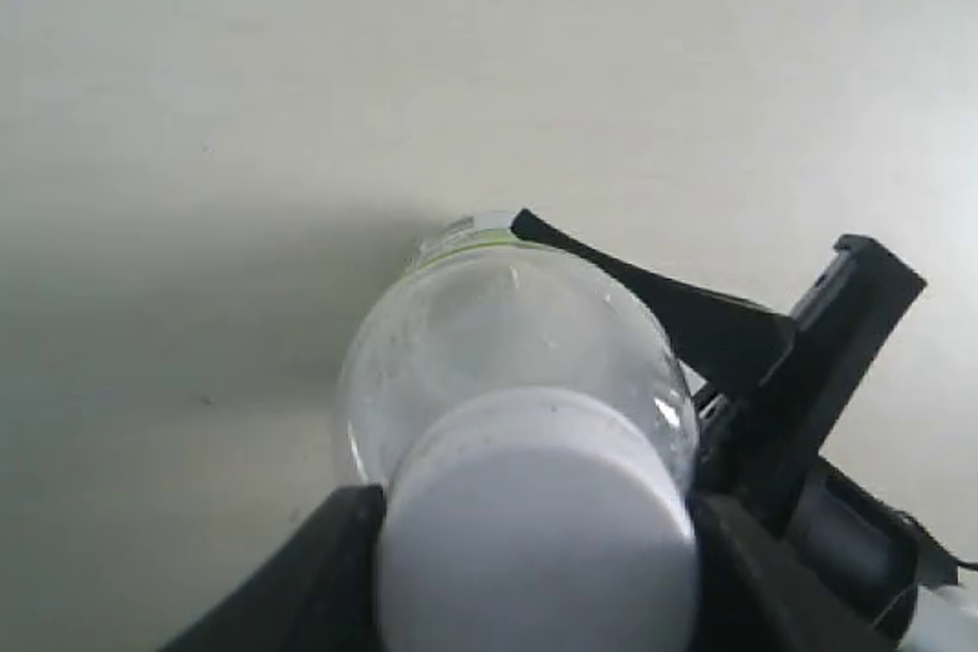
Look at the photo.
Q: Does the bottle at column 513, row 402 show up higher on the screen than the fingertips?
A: yep
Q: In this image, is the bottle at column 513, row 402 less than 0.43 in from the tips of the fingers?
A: nope
